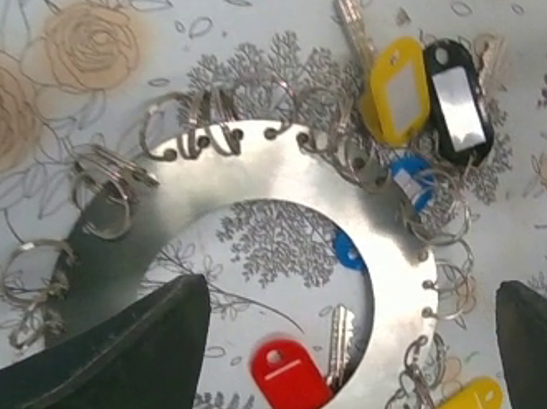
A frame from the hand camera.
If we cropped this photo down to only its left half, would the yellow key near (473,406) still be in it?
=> No
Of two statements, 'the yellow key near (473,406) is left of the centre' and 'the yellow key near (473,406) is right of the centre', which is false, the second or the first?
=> The first
